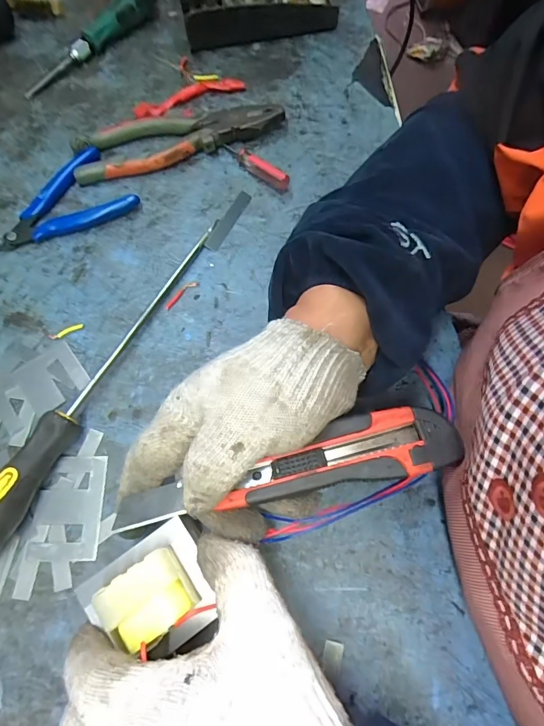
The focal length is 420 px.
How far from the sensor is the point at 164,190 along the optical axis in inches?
14.84

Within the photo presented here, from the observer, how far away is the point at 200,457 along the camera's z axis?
0.214 meters

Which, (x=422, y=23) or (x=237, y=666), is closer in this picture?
(x=237, y=666)

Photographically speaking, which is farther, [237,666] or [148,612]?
[148,612]

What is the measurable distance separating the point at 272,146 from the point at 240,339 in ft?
0.649

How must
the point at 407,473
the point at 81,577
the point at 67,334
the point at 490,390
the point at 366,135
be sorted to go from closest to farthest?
1. the point at 490,390
2. the point at 407,473
3. the point at 81,577
4. the point at 67,334
5. the point at 366,135

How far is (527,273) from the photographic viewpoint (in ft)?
0.775

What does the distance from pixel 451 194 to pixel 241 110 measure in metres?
0.230

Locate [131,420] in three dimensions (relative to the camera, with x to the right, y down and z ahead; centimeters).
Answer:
(-10.2, 4.1, 30.7)

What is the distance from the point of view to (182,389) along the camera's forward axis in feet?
0.761

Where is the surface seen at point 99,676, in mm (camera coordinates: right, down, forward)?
(-75, 135, 185)

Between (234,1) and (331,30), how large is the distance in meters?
0.117

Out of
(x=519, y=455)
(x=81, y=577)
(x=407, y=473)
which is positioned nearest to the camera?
(x=519, y=455)

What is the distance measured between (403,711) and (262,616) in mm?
122

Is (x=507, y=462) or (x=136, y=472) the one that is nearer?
(x=507, y=462)

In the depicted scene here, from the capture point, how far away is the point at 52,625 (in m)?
0.262

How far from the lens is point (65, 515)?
0.927 feet

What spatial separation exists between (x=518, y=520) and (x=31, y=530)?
0.282 metres

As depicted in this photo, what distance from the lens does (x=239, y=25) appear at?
44.9 centimetres

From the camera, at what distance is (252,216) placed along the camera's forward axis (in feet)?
1.207

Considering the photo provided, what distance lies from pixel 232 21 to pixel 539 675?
57.9cm

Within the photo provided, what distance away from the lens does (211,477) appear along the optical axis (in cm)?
21.3

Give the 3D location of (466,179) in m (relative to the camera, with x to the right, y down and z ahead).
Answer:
(0.125, -0.118, 0.273)
